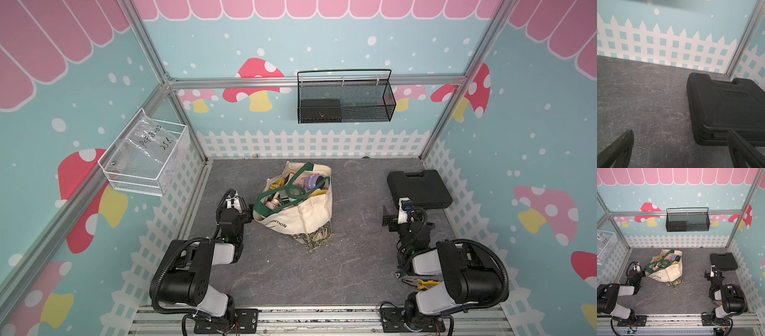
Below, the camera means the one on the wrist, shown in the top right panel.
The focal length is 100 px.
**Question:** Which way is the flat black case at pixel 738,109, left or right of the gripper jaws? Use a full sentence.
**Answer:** Measured against the claw, the flat black case at pixel 738,109 lies right.

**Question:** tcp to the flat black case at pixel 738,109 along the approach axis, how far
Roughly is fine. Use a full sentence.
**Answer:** The remaining forward travel before the fingers are even with the flat black case at pixel 738,109 is 10 centimetres.

